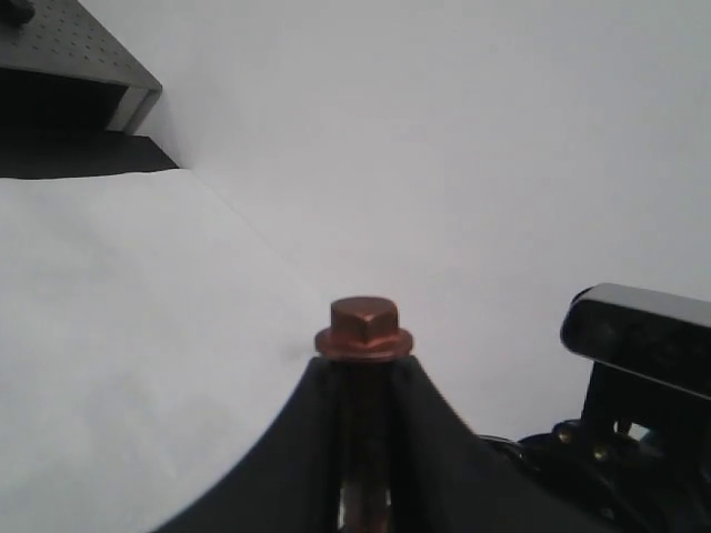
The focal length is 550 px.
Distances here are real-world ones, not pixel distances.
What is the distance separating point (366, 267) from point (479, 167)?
176 mm

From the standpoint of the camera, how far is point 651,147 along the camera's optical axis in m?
0.520

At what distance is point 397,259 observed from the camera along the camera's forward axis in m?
0.636

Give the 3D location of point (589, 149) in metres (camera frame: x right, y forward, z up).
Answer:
(0.227, 0.539, 0.091)

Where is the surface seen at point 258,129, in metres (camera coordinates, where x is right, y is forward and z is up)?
(-0.117, 0.655, 0.135)

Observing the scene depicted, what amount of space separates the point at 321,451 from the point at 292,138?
588 mm

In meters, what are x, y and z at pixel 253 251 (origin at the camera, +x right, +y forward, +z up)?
(-0.125, 0.668, -0.011)

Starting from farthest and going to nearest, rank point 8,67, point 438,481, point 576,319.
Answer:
point 8,67, point 576,319, point 438,481

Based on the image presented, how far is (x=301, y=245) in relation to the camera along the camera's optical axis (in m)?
0.674

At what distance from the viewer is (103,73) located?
1.998ft

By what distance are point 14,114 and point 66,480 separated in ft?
1.259

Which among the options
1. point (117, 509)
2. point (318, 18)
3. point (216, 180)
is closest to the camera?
point (117, 509)

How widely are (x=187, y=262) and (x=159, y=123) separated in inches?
9.08

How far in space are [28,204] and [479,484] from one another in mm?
503

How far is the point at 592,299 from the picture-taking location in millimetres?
212

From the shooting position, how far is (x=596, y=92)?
0.525m

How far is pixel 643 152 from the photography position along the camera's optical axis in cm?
52.3

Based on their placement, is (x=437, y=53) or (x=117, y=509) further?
(x=437, y=53)

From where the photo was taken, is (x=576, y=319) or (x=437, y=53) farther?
(x=437, y=53)

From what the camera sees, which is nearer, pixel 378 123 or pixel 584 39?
pixel 584 39

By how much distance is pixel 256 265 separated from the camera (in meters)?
0.648

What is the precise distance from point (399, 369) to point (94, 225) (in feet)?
1.568

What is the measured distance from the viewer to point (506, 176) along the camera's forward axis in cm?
57.2
